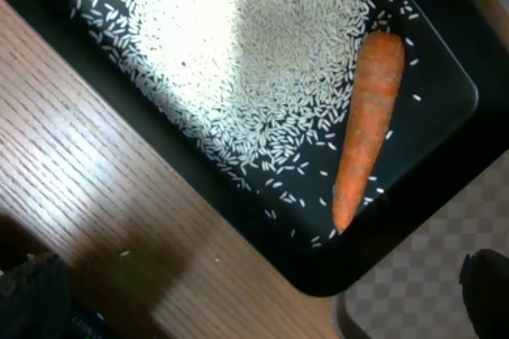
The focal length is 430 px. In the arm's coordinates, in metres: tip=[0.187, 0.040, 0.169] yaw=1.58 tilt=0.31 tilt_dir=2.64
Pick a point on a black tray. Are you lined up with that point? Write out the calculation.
Black tray: at (447, 142)
Going straight down, the gripper lands at: (217, 126)
Gap right in the picture: about 0.157 m
Gap up in the picture: about -0.014 m
Picture right, in the arm's axes = (cos(yaw), sin(yaw)) = (cos(1.58), sin(1.58)) = (-0.009, 1.000)
Picture up, in the arm's axes = (-sin(yaw), cos(yaw)) = (-1.000, -0.009)
Move = gap right * picture right + gap up * picture up = 0.157 * (-0.009, 1.000) + (-0.014) * (-1.000, -0.009) = (0.013, 0.157) m
Goal = tip + move = (0.187, 0.040) + (0.013, 0.157) = (0.200, 0.197) m
Length of the move = sqrt(0.013^2 + 0.157^2) = 0.158 m
Lined up (within 0.02 m)? 0.158 >= 0.02, so no
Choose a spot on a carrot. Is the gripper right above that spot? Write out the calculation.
Carrot: at (380, 67)
Going straight down, the gripper lands at: (217, 126)
Gap right in the picture: about 0.093 m
Gap up in the picture: about 0.038 m
Picture right, in the arm's axes = (cos(yaw), sin(yaw)) = (cos(1.58), sin(1.58)) = (-0.009, 1.000)
Picture up, in the arm's axes = (-sin(yaw), cos(yaw)) = (-1.000, -0.009)
Move = gap right * picture right + gap up * picture up = 0.093 * (-0.009, 1.000) + 0.038 * (-1.000, -0.009) = (-0.039, 0.093) m
Goal = tip + move = (0.187, 0.040) + (-0.039, 0.093) = (0.148, 0.133) m
Length of the move = sqrt((-0.039)^2 + 0.093^2) = 0.101 m
Lined up (within 0.02 m)? 0.101 >= 0.02, so no
